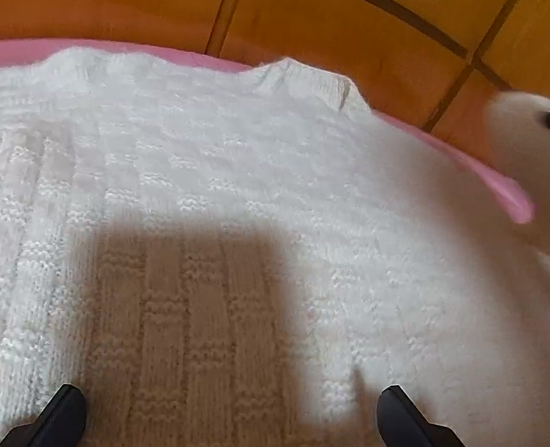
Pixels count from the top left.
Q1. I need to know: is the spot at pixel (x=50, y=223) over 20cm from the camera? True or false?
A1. false

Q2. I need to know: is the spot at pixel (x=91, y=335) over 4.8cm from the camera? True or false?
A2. true

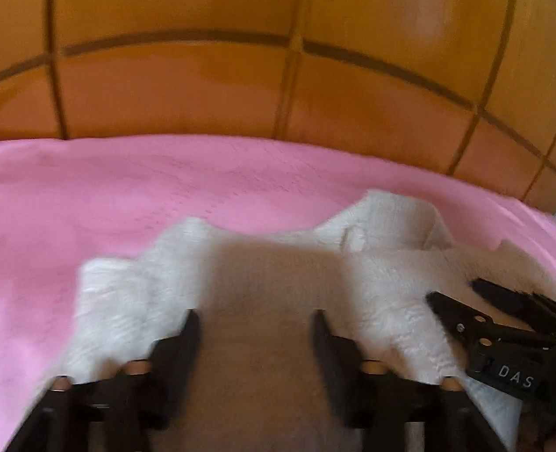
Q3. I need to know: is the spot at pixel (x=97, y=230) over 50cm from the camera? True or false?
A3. false

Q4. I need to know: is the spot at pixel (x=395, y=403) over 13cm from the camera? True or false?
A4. false

